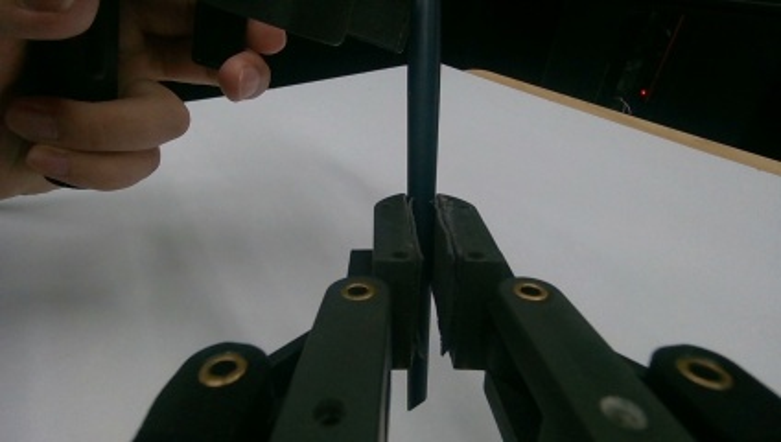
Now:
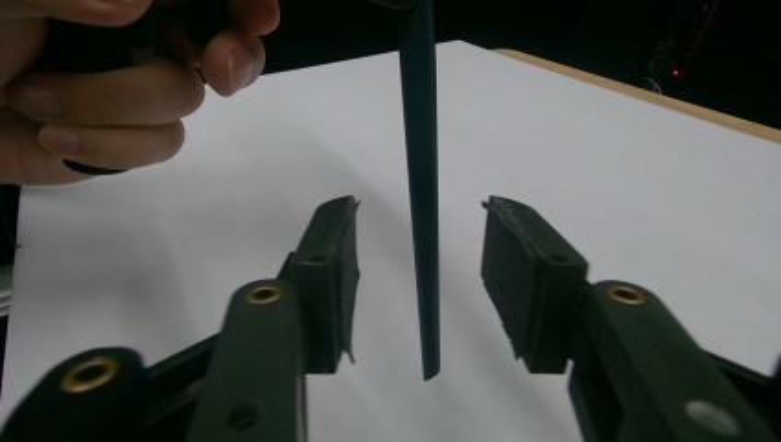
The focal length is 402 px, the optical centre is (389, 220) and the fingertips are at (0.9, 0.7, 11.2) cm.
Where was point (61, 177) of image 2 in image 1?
[30, 193]
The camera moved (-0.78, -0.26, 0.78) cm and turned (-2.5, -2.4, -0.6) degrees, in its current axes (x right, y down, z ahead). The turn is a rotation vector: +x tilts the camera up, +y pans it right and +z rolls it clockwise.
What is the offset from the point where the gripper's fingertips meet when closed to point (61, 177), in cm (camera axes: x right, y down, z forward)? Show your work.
Same point in image 1: (30, 193)
Lens distortion: small
Corrected for the turn = (30, 193) rotated by (2.5, 2.4, 0.6) degrees = (58, 173)
Shift in y = 173 - 177 = -4 px, too small to triangulate
Depth ~ 15.8 cm
Right of the camera ~ -13.1 cm
Down from the camera ~ -1.7 cm
Offset = (right, down, depth) - fingertips = (-13.1, -1.7, 15.8) - (0.9, 0.7, 11.2) = (-14.0, -2.4, 4.6) cm
Would closing now pinch that exact spot? no
